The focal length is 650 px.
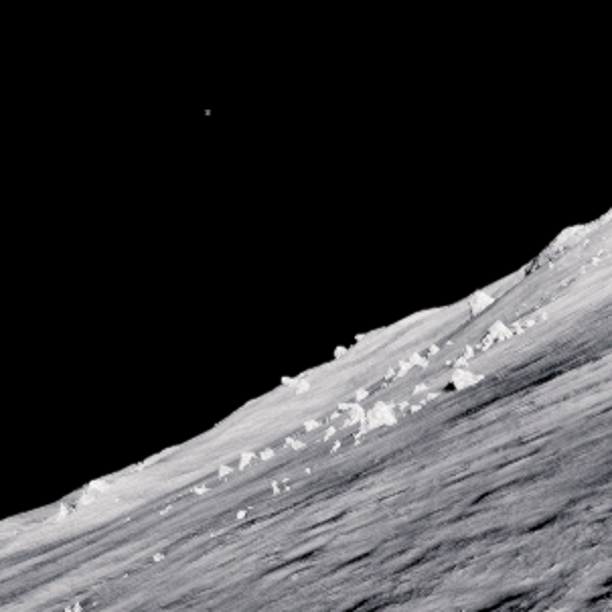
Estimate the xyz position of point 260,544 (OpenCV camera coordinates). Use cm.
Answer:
(-149, 745, 1946)

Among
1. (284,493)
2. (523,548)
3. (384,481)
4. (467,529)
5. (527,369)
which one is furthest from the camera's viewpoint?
(527,369)

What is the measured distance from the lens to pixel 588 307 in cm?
4874

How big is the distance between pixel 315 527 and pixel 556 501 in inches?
342

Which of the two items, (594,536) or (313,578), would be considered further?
(313,578)

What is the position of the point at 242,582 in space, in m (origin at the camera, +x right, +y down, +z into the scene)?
(-1.64, 6.93, 15.49)

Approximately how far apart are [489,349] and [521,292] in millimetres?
24340

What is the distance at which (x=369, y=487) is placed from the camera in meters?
20.5

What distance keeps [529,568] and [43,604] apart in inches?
1112

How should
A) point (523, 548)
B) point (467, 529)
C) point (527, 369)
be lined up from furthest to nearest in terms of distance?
point (527, 369), point (467, 529), point (523, 548)

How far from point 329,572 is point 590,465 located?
17.1ft

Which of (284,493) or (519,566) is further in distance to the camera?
(284,493)

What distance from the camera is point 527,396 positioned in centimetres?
2459

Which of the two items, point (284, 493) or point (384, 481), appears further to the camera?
point (284, 493)

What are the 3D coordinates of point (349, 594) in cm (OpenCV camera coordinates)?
(68, 493, 1074)

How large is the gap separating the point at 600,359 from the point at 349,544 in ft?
49.7

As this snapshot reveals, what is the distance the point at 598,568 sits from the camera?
7745 millimetres

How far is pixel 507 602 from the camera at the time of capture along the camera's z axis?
785 centimetres

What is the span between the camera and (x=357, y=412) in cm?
5243

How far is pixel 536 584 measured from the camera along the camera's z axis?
802 centimetres

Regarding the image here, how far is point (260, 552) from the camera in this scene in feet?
59.7

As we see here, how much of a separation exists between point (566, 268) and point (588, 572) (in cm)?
6913

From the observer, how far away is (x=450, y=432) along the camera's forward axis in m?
24.4
